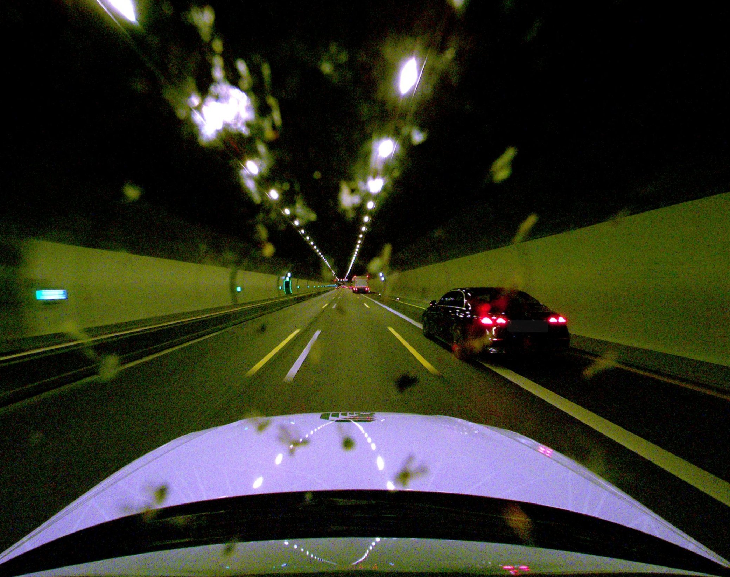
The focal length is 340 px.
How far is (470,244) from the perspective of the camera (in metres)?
17.5

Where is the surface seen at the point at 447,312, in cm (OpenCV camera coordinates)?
(186, 54, 788)

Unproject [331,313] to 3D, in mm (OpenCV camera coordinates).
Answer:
(-1930, 1362, 18884)

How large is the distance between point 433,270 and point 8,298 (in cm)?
2329

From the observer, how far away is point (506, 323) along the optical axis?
5.71 meters

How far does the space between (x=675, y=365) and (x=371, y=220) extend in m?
24.1

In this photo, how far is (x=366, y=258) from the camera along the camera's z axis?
6006 cm

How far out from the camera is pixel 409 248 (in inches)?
1170

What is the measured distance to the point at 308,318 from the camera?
15.6 metres

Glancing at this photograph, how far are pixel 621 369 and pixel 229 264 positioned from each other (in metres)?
26.5

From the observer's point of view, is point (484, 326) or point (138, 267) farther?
point (138, 267)

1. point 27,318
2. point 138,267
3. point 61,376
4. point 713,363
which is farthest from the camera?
point 138,267

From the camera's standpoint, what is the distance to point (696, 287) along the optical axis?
699 cm

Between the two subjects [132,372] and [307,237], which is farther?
[307,237]

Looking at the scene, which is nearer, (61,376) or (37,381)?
(37,381)

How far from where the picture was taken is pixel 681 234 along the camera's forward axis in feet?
23.5

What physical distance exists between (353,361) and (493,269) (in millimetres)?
11220

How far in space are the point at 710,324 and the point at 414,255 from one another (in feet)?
78.3

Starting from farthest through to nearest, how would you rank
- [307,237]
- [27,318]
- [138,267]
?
1. [307,237]
2. [138,267]
3. [27,318]

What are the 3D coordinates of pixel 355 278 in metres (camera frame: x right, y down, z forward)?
(-1.90, -1.91, 64.29)

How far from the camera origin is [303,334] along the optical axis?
10.4 metres

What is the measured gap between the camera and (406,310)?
21.3 meters

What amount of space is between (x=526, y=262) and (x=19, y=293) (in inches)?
667
